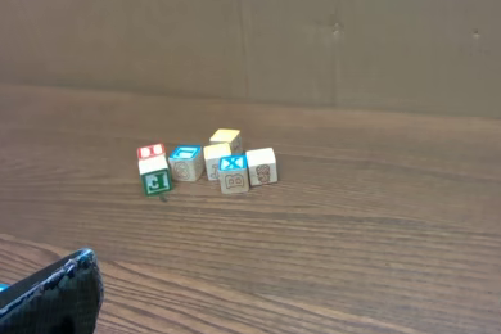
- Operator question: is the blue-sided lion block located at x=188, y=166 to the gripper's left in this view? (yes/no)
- yes
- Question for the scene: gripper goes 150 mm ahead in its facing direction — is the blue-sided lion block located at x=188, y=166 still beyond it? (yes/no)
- yes
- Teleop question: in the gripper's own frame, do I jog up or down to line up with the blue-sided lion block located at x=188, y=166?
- down
